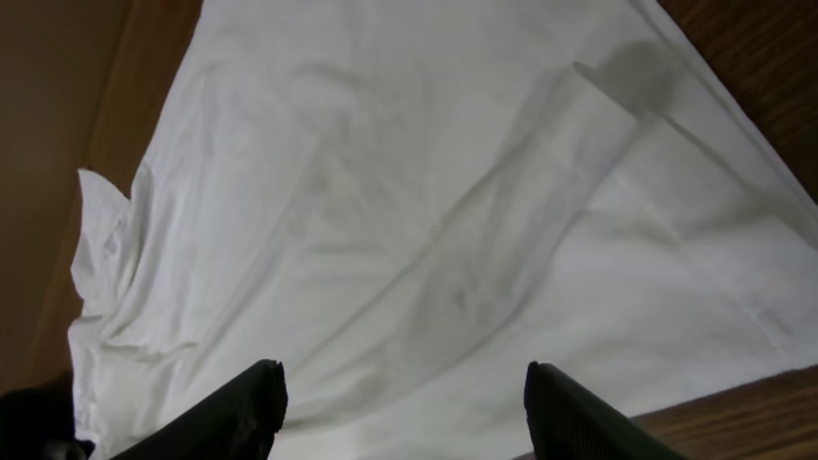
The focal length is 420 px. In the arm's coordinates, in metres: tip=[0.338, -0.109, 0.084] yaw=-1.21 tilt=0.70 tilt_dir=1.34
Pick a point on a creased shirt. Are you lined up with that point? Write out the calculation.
Creased shirt: pixel (382, 192)
Going straight down, the gripper lands at: (537, 303)
Error right in the picture: about -0.082 m
Error up in the picture: about 0.047 m
Picture right, in the arm's axes = (cos(yaw), sin(yaw)) = (cos(-1.21), sin(-1.21)) = (0.353, -0.936)
Picture up, in the arm's axes = (-sin(yaw), cos(yaw)) = (0.936, 0.353)
Move = error right * picture right + error up * picture up = -0.082 * (0.353, -0.936) + 0.047 * (0.936, 0.353) = (0.015, 0.093) m
Goal = tip + move = (0.338, -0.109) + (0.015, 0.093) = (0.353, -0.016) m
Length of the move = sqrt(0.015^2 + 0.093^2) = 0.094 m
Lined up (within 0.02 m)? 0.094 >= 0.02, so no
